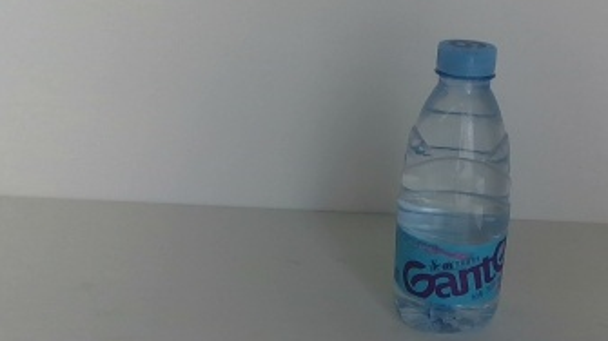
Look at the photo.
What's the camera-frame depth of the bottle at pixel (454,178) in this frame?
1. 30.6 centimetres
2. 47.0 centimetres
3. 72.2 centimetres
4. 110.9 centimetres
2
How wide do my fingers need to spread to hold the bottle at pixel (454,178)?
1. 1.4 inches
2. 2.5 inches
2
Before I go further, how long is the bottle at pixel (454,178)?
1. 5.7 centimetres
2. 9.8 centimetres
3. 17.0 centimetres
3
